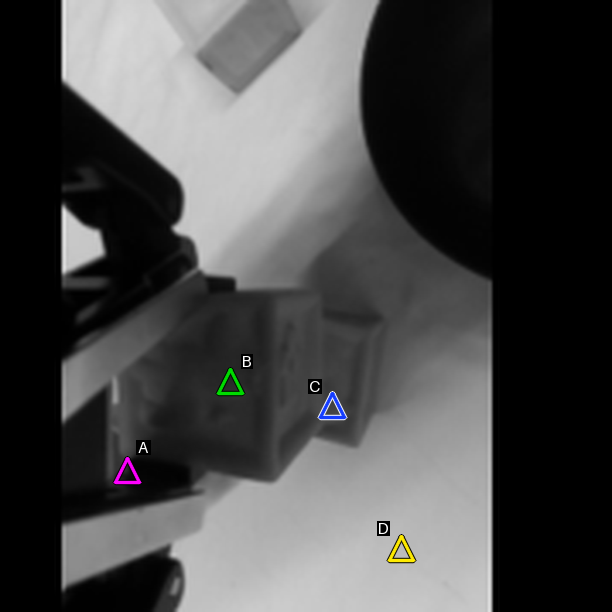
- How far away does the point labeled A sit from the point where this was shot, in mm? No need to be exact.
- 125 millimetres
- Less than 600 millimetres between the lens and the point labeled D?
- yes
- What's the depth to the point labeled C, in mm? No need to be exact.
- 194 millimetres
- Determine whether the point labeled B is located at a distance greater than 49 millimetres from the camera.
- yes
